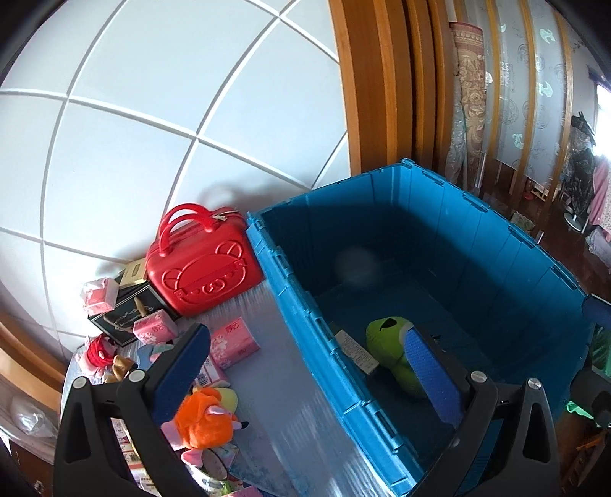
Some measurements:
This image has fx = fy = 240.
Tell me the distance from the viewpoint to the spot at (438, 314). Close to 53.9 centimeters.
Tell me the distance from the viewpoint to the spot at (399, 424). Close to 37.5 centimeters.
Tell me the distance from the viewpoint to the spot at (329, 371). Close to 22.3 centimeters.
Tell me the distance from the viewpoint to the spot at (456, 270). Close to 47.1 centimeters.
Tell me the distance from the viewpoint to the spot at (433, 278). Close to 55.7 centimeters.
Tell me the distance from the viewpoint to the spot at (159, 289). Close to 53.5 centimeters.
